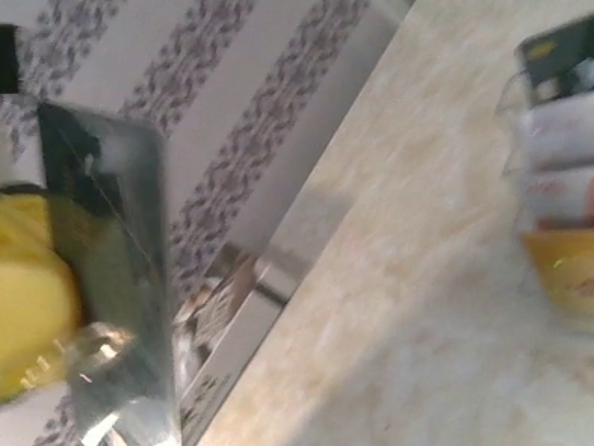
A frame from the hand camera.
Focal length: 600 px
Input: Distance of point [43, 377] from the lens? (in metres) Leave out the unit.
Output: 0.135
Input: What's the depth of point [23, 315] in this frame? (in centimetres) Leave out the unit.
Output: 12.8
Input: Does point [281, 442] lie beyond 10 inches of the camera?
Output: Yes
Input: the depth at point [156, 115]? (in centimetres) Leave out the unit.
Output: 76.1
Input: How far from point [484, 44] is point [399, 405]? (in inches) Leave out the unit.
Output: 14.9
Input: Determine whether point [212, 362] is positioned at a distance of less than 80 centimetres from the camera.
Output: Yes
